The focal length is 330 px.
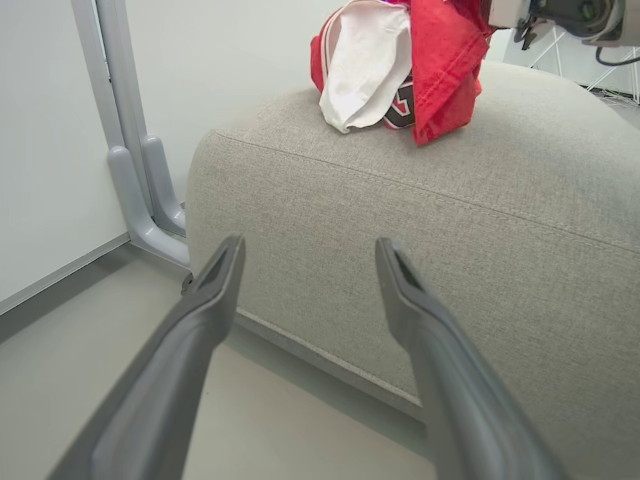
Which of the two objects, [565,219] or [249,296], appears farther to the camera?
[249,296]

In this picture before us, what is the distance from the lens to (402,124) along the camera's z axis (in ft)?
1.011

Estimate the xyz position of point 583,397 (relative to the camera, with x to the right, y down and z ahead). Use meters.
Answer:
(0.204, 0.121, 0.258)

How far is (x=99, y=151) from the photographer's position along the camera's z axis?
1.613 feet

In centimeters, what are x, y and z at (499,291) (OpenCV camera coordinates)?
(13.6, 3.9, 25.5)

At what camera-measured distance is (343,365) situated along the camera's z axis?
0.368m

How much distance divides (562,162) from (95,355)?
0.615 metres

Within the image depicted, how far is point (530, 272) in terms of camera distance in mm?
246

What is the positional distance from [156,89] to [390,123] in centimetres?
45.5

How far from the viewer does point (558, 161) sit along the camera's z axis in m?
0.282

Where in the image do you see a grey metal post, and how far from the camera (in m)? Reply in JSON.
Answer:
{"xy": [131, 133], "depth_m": 0.534}

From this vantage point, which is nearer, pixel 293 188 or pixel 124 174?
pixel 293 188

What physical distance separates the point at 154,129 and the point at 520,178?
1.889 ft

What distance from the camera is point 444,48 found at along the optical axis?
0.887 ft

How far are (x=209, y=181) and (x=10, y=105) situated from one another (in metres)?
0.284

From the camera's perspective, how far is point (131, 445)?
5.1 centimetres

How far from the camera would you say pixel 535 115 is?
1.215 feet

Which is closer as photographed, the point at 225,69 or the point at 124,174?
the point at 124,174
